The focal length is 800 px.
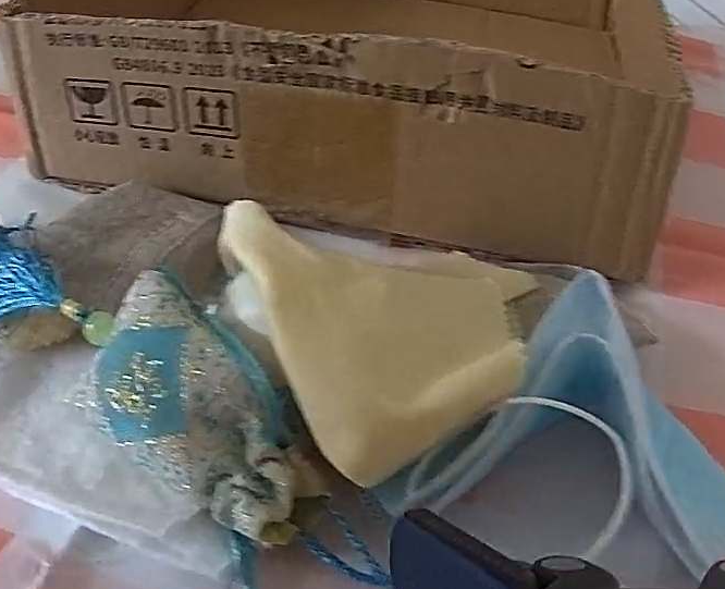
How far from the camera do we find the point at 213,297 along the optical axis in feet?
0.86

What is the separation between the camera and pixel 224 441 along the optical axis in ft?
0.62

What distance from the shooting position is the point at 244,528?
7.33 inches

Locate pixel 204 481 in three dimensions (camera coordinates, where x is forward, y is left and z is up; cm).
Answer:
(18.9, 3.7, -4.5)

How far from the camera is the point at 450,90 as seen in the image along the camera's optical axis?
257 millimetres

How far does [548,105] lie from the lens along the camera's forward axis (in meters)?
0.25

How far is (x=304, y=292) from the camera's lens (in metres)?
0.20

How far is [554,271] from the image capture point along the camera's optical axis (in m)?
0.28

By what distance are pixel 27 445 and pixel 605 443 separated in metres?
0.17

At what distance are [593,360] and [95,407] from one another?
5.46 inches

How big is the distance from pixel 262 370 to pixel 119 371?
0.04m

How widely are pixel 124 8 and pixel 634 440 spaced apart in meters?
0.30

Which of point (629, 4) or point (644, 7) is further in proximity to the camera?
point (629, 4)

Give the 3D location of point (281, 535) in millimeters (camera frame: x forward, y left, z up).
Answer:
(192, 18, -58)

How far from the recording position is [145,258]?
25.1 cm

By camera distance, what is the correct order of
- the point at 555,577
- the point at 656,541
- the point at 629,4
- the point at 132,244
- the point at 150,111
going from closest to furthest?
the point at 555,577 < the point at 656,541 < the point at 132,244 < the point at 150,111 < the point at 629,4

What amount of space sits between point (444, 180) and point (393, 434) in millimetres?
123

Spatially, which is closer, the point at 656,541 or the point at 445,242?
the point at 656,541

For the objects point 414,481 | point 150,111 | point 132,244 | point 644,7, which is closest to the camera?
point 414,481

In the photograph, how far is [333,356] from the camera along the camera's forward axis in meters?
0.19

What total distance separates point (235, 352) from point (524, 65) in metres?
0.13

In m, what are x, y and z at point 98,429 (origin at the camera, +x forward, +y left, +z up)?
(0.215, 0.073, -0.038)

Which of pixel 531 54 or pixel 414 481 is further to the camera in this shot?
pixel 531 54
